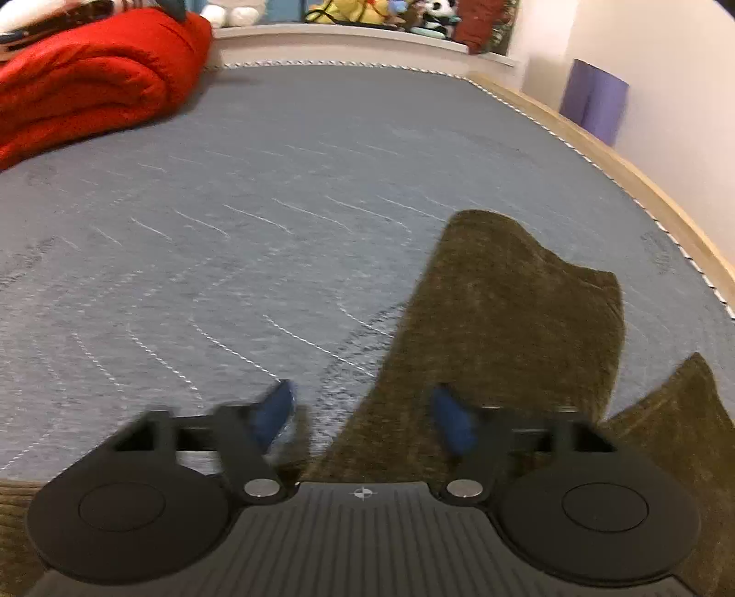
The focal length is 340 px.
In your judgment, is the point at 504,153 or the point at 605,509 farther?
the point at 504,153

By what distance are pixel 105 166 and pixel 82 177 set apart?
0.046 m

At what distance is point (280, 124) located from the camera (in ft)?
1.806

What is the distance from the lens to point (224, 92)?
71.8 cm

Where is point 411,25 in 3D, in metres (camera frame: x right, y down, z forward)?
(0.192, -1.174, 1.068)

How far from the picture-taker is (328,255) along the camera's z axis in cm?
31.1

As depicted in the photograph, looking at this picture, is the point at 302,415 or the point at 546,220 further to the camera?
the point at 546,220

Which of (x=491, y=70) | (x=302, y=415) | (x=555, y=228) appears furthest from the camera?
(x=491, y=70)

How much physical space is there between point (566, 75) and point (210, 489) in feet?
5.383

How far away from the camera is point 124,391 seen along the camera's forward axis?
195 millimetres

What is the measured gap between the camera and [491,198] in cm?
43.2

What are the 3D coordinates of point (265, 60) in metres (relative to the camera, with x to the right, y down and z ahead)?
(-0.357, -0.881, 0.956)

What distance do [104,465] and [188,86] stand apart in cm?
78.0

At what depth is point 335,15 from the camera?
1.042 metres

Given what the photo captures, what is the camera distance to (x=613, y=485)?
0.049 metres

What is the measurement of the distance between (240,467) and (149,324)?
0.742ft

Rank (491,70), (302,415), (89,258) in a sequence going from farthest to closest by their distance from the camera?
1. (491,70)
2. (89,258)
3. (302,415)

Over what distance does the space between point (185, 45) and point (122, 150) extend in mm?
309

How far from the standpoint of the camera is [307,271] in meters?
0.294

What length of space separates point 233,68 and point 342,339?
120.1 cm

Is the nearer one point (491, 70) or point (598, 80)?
point (598, 80)

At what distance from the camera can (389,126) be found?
58.2 centimetres

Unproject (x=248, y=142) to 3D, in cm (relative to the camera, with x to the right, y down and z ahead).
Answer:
(-18.7, -26.4, 48.4)
